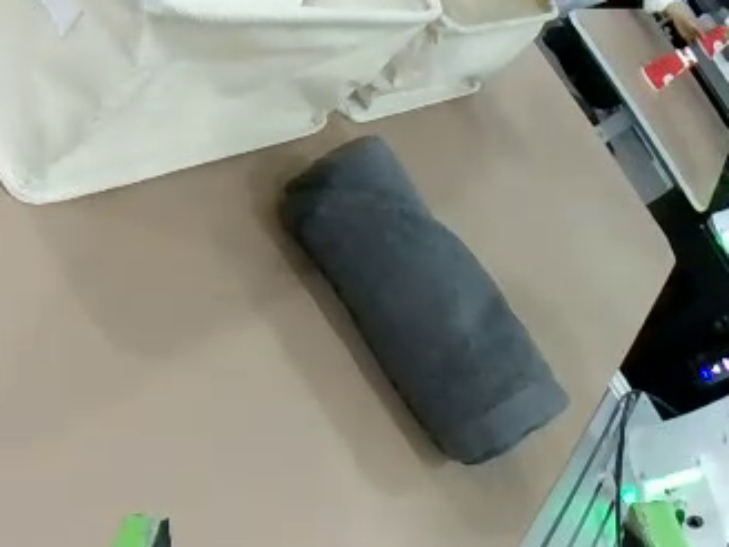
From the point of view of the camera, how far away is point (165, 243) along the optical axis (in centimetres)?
43.0

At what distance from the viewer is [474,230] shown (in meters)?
0.689

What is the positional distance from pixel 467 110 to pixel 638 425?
51.9 centimetres

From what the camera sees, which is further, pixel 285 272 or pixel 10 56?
pixel 285 272

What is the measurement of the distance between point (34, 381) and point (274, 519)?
5.44 inches

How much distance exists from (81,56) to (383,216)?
199 millimetres

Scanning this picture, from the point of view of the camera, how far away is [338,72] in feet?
1.663

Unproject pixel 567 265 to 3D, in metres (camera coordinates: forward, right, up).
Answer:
(0.791, 0.204, 0.009)

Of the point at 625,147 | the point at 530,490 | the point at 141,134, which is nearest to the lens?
the point at 141,134

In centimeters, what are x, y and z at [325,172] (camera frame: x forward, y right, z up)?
(48.2, -2.3, 6.1)

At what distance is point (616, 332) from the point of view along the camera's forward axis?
0.802 meters

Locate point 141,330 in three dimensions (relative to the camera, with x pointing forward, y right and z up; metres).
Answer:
(0.391, -0.111, -0.028)

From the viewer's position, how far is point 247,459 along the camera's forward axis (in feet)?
1.303

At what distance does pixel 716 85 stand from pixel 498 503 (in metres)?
2.864

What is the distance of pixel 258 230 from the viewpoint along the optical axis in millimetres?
492

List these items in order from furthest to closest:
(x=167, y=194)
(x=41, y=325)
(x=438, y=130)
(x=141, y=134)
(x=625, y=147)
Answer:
(x=625, y=147), (x=438, y=130), (x=167, y=194), (x=141, y=134), (x=41, y=325)

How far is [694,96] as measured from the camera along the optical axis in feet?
8.271

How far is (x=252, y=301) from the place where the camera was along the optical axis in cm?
45.7

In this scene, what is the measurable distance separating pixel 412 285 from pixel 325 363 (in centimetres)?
6.9

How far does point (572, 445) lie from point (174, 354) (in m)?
0.364

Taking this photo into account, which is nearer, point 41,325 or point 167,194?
point 41,325

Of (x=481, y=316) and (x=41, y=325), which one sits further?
(x=481, y=316)

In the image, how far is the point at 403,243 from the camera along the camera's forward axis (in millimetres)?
469
